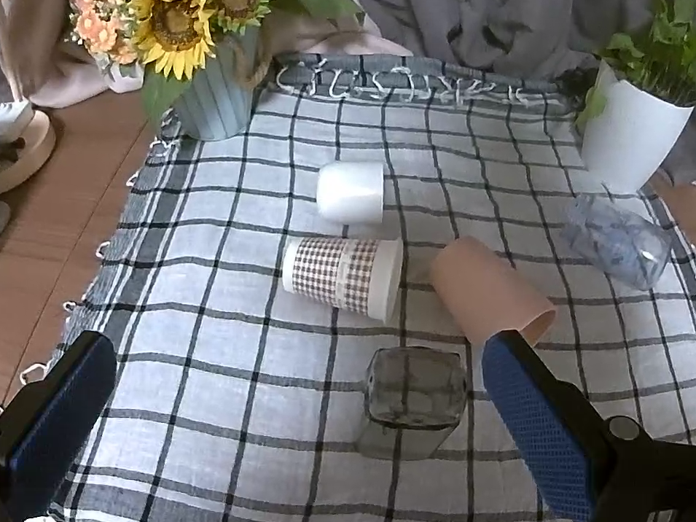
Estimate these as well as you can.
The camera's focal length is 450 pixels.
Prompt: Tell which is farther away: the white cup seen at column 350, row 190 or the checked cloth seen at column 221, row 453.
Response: The white cup.

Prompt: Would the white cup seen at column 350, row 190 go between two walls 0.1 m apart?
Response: Yes.

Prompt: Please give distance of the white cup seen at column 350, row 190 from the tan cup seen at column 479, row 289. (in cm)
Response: About 15.5 cm.

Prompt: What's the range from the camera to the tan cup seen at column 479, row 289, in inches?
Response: About 13.2 in.

